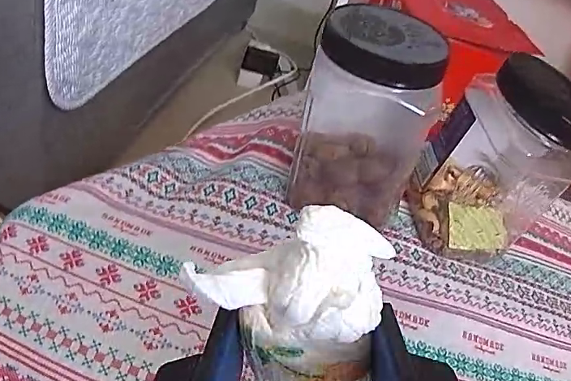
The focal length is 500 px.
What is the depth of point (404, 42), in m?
0.327
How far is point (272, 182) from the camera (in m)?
0.427
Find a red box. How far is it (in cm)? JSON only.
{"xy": [479, 33], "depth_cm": 83.0}
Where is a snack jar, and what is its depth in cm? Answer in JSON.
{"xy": [380, 62], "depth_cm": 30.9}
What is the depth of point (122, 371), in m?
0.265
